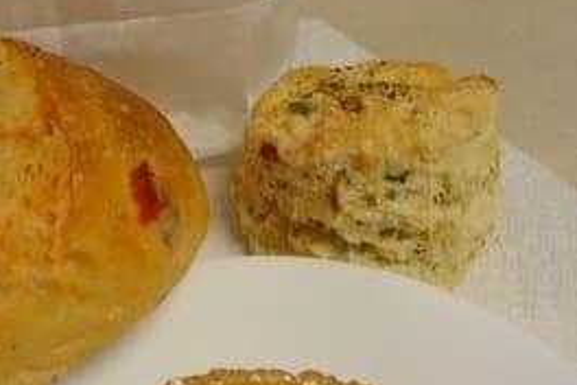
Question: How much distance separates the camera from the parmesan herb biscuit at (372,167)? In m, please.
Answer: It's 0.363 metres away.

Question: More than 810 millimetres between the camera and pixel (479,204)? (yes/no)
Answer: no

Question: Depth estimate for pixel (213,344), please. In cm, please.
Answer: It's about 35.5 centimetres away.

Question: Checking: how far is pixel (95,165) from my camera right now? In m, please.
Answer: About 0.345 metres from the camera.

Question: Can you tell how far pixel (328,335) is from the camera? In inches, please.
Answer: I'd estimate 13.9 inches.

